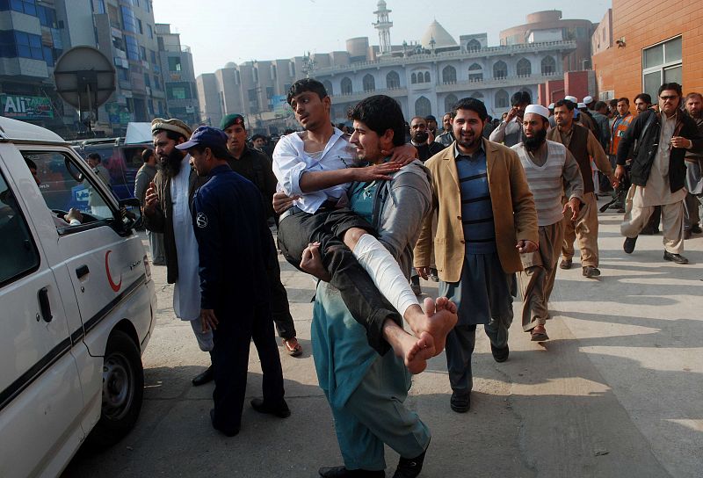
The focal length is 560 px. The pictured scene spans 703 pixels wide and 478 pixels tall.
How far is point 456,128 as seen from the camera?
3.43 meters

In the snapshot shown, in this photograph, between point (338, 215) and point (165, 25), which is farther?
point (165, 25)

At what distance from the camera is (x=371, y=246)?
81.0 inches

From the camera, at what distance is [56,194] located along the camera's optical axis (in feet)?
12.1

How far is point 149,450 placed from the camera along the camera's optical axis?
313 centimetres

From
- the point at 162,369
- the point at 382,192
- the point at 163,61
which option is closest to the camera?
the point at 382,192

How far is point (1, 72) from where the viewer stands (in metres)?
34.0

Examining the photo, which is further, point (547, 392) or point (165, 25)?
point (165, 25)

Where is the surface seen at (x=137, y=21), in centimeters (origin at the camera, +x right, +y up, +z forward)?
(-2139, 2174, 5641)

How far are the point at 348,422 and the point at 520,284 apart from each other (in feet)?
7.80

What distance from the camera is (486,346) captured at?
14.1ft

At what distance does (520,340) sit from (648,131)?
3158 millimetres

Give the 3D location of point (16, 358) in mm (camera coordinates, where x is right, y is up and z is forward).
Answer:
(-1252, -448, 2107)

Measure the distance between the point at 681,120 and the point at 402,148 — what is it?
4.85 meters

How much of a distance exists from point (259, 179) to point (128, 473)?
94.2 inches

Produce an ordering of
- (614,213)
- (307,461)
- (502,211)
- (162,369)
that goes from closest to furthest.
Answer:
(307,461) < (502,211) < (162,369) < (614,213)

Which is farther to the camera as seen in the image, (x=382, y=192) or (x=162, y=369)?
(x=162, y=369)

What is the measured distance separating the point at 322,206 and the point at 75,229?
1427mm

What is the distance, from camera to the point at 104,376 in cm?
309

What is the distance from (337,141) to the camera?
2674 mm

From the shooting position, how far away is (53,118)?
3681cm

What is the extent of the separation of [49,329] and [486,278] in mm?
2397

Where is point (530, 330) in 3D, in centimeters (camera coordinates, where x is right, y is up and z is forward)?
(136, -70, 428)
